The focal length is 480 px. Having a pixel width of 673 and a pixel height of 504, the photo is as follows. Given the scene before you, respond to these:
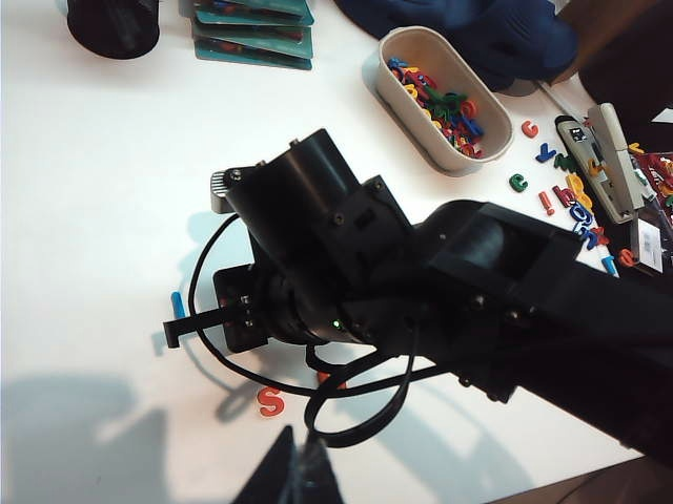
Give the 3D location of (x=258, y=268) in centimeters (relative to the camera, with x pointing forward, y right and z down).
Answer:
(32.7, -6.0, 1.0)

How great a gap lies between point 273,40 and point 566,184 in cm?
41.6

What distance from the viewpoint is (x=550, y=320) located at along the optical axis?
0.557 ft

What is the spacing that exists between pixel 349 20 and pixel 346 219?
0.485 meters

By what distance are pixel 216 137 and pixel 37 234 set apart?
0.181 meters

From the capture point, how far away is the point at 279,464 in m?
0.084

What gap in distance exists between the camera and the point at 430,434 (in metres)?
0.436

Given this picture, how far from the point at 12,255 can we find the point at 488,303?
369mm

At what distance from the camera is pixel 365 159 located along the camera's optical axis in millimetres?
535

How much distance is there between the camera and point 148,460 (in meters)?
0.351

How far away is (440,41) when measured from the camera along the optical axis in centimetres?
58.6

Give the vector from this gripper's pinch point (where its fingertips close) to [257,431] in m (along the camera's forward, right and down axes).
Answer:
(0.290, -0.062, 0.105)

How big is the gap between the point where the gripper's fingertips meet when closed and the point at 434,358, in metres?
0.116

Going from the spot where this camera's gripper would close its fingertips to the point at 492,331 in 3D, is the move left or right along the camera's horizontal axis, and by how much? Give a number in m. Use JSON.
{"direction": "right", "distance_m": 0.065}

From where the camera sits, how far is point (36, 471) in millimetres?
325

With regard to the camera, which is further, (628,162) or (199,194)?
(628,162)

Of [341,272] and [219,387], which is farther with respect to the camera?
[219,387]

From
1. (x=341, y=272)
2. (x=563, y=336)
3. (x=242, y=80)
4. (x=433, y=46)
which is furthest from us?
(x=433, y=46)

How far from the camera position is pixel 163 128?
46.1cm

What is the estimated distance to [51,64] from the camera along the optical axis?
1.462 ft

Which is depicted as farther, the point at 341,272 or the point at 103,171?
the point at 103,171

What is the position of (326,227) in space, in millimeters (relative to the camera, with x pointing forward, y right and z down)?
(218, -9, -12)

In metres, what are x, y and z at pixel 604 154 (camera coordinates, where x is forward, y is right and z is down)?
(0.636, 0.342, -0.131)

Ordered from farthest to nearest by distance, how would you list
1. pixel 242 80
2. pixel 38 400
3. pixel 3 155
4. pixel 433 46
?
pixel 433 46 > pixel 242 80 > pixel 3 155 > pixel 38 400

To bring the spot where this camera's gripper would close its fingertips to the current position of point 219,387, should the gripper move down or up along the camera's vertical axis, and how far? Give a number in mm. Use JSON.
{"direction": "down", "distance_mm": 71}

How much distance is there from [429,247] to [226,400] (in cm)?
25.9

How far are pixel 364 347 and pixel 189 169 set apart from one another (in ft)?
0.773
